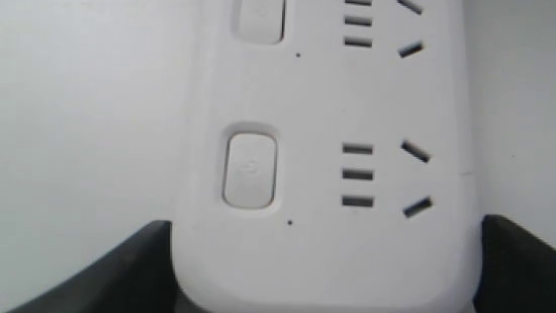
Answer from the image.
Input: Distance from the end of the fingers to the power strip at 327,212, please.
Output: approximately 0.7 inches
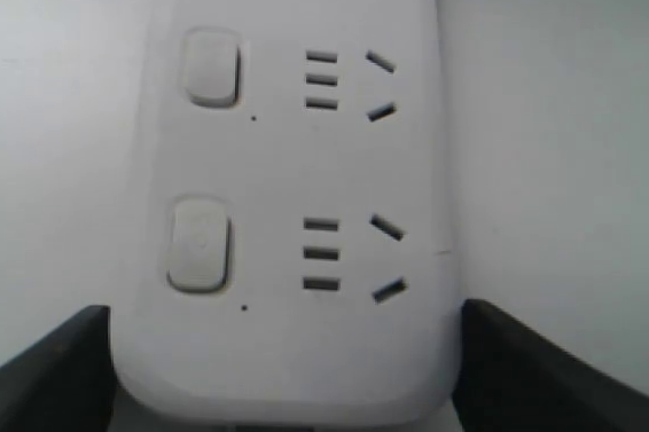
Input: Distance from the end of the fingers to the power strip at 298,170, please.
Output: approximately 1.7 inches
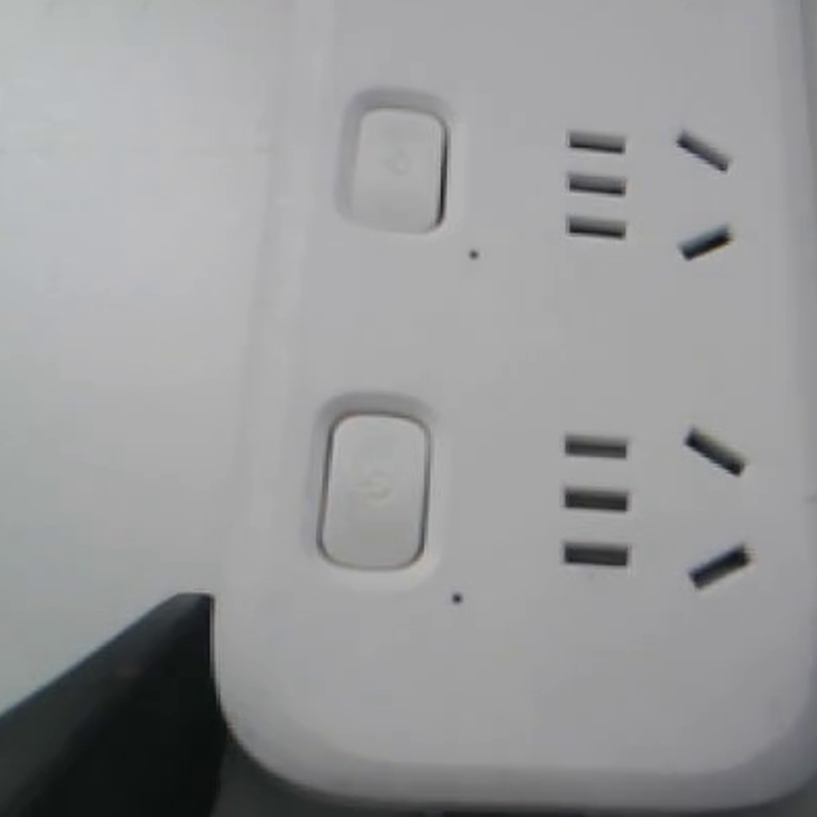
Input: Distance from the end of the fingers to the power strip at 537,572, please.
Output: approximately 0.7 inches
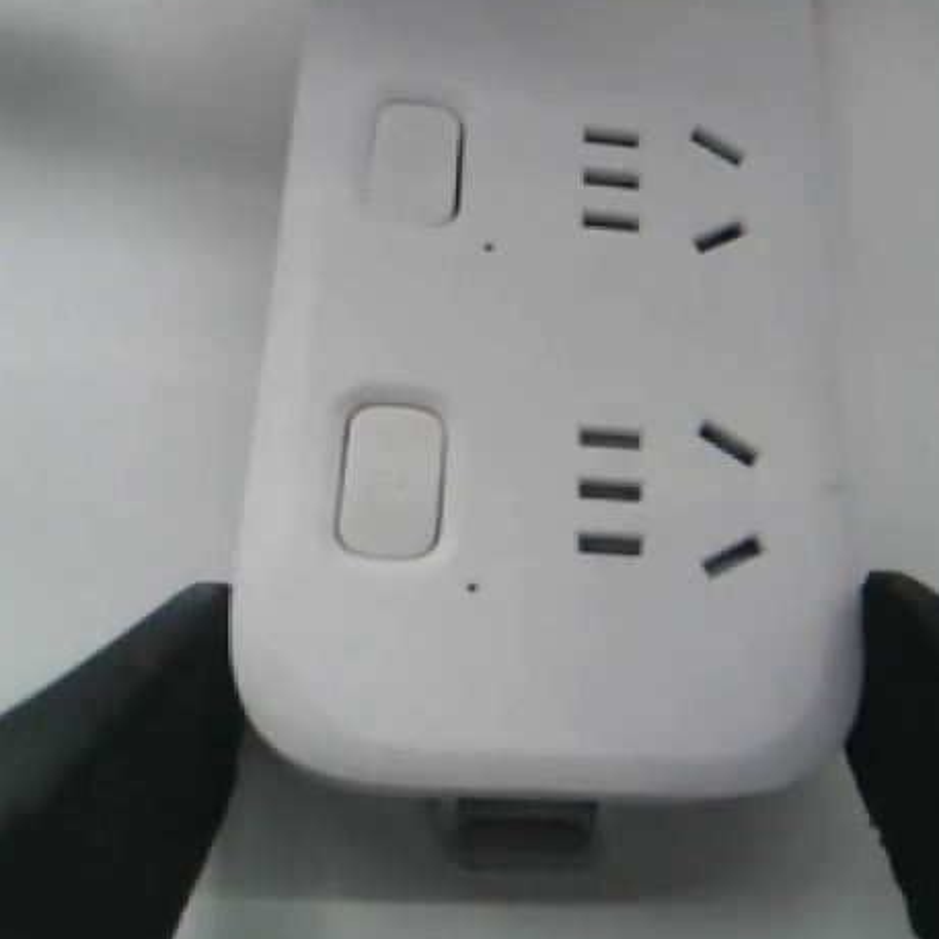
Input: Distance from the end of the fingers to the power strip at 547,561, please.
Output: approximately 0.7 inches
